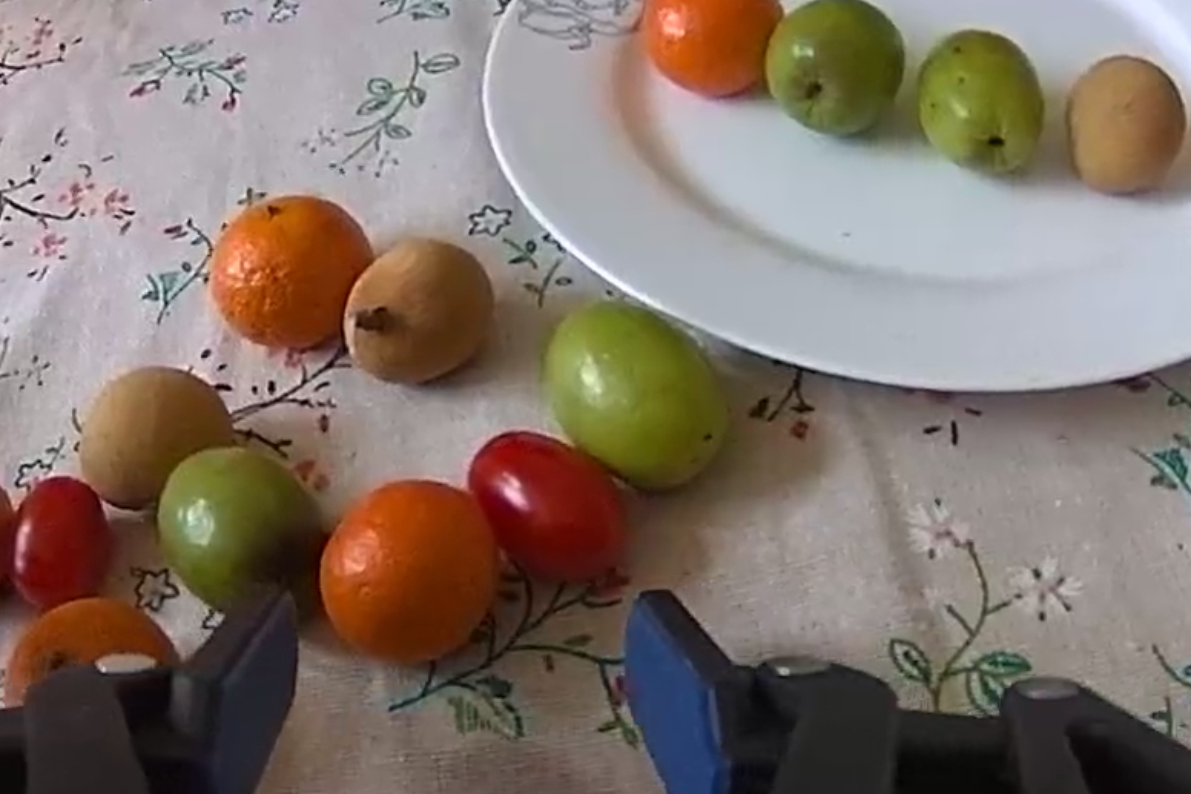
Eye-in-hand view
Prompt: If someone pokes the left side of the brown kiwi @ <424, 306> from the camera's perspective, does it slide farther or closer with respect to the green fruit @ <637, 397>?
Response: closer

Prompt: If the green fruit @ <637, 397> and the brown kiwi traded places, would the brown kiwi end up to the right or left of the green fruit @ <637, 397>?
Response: right

